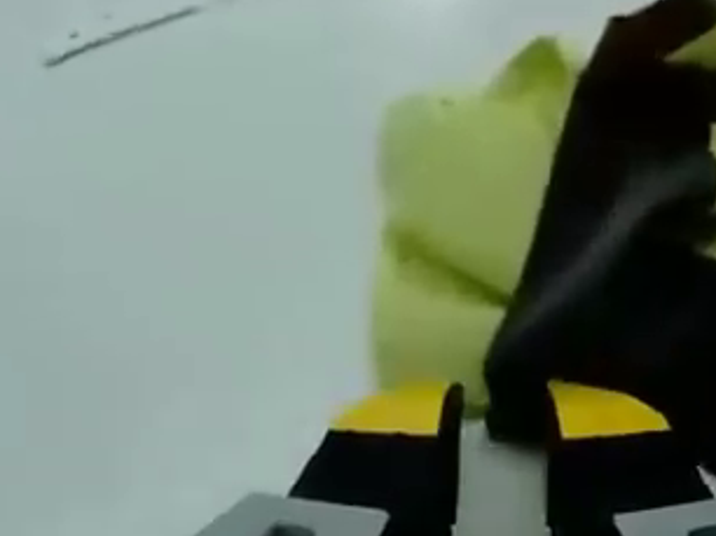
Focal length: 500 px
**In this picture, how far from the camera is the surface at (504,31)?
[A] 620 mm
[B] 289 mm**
B

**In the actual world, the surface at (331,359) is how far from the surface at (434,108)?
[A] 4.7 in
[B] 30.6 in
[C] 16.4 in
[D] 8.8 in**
A

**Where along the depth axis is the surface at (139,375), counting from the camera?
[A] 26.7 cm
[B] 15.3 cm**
B

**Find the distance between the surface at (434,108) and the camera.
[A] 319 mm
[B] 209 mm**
B

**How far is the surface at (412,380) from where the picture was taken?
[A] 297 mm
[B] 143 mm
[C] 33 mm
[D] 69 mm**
B

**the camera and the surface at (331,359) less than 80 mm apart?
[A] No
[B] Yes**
A

